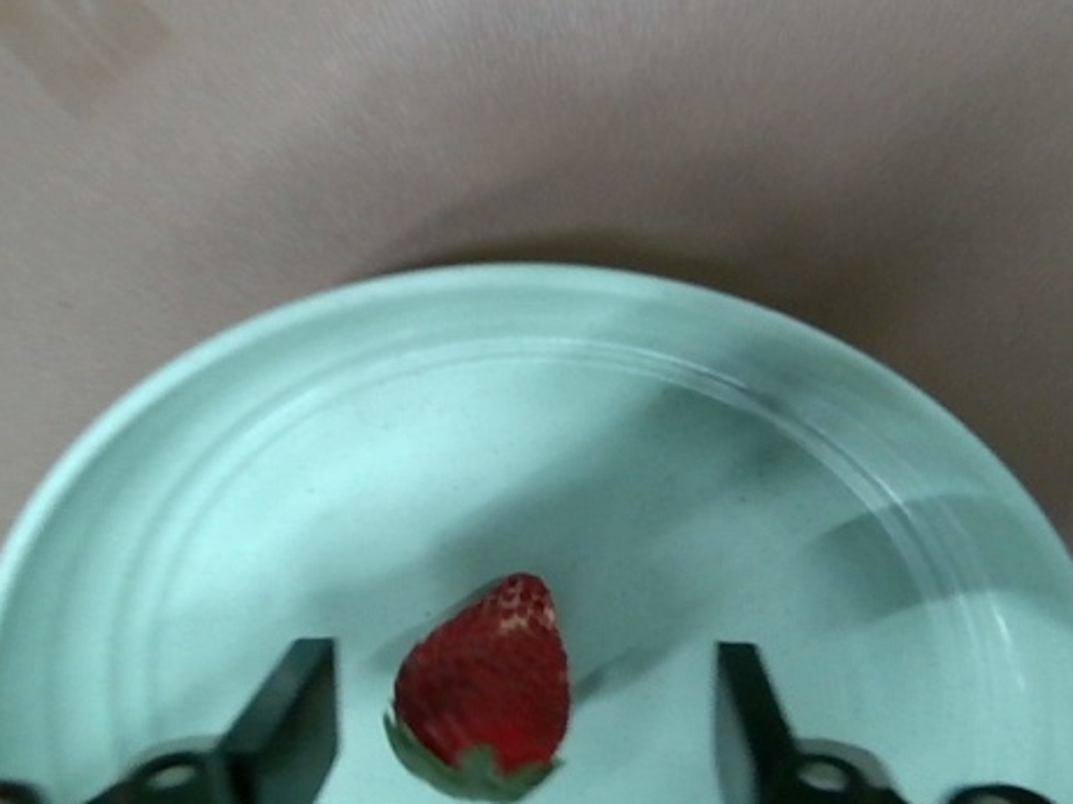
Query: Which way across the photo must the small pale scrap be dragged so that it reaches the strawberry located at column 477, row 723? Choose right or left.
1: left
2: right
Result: 2
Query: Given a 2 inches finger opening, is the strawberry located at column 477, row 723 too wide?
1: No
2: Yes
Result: 1
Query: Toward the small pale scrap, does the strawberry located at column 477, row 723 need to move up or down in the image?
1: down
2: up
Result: 2
